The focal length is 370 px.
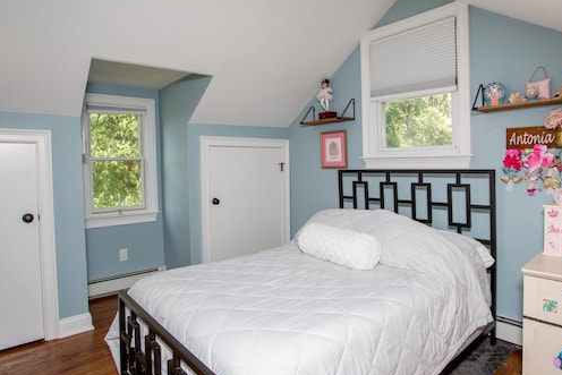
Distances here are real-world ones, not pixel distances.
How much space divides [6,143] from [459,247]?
3.21 metres

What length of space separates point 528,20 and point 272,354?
234cm

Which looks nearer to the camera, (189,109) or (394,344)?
(394,344)

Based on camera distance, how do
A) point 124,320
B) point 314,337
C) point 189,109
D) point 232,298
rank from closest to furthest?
1. point 314,337
2. point 232,298
3. point 124,320
4. point 189,109

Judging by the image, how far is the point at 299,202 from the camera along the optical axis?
398 cm

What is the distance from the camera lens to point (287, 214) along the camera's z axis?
13.5 feet

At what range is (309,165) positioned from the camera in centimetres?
383

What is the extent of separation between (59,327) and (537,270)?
3.33 m

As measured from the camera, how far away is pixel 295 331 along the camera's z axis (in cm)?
145

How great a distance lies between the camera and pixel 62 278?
305cm

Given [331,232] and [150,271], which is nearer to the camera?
[331,232]

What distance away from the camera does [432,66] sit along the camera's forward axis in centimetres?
269

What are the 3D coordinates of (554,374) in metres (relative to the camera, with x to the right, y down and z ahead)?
(1.38, 0.94, 1.79)

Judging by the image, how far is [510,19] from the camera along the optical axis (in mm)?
2257

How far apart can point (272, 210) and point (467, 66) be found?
2.38m

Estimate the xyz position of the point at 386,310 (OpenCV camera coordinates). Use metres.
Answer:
(0.48, 0.56, 1.65)

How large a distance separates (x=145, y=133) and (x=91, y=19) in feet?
6.31

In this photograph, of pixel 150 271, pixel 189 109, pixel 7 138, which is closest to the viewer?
pixel 7 138

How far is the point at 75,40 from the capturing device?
7.88 ft

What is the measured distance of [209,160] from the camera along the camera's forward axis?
3.62 m

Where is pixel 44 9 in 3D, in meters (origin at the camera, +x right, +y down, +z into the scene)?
(-1.32, -1.01, 2.15)

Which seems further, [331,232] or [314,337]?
[331,232]

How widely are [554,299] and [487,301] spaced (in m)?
0.57
